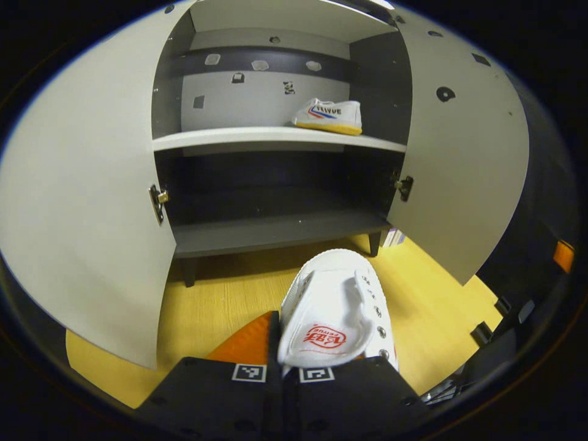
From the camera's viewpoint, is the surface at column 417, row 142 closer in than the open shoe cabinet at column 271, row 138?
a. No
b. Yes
a
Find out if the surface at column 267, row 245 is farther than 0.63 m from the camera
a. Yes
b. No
b
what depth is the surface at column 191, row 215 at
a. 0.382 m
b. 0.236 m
a
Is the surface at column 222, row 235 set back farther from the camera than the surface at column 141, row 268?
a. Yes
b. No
a
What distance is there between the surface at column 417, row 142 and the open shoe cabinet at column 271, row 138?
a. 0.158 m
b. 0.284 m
b
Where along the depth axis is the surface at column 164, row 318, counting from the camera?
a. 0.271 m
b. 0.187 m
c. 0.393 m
a
